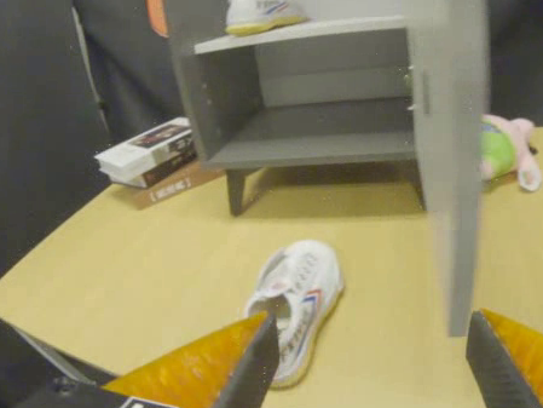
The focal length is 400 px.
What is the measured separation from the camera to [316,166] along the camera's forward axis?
844 mm

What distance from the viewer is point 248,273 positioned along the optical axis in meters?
0.558

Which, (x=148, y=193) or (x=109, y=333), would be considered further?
(x=148, y=193)

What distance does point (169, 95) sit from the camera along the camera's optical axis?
1.097 meters

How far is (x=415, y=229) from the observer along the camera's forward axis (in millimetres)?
565

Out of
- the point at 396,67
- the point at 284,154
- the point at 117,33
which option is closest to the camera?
the point at 284,154

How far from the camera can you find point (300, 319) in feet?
1.260

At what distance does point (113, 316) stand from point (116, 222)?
331mm

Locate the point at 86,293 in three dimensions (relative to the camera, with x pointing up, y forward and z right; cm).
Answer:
(-16.4, 57.6, -30.5)

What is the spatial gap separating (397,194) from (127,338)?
0.510 m

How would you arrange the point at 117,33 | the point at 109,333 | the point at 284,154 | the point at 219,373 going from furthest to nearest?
1. the point at 117,33
2. the point at 284,154
3. the point at 109,333
4. the point at 219,373

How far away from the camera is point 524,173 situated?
581 mm

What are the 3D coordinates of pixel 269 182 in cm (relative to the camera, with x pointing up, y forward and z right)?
(5.1, 81.9, -0.6)

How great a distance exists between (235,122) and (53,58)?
76.3 centimetres

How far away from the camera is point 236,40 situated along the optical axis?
54.3 cm

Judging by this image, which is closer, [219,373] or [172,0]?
[219,373]

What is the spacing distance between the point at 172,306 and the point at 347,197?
1.222 feet

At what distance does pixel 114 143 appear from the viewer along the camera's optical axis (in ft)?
4.128

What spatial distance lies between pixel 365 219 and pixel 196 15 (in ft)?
1.548

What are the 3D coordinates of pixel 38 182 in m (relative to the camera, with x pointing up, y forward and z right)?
(0.059, 1.078, -0.737)

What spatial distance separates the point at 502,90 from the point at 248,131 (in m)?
0.657

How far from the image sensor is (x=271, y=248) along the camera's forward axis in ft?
1.986

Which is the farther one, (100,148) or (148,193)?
(100,148)
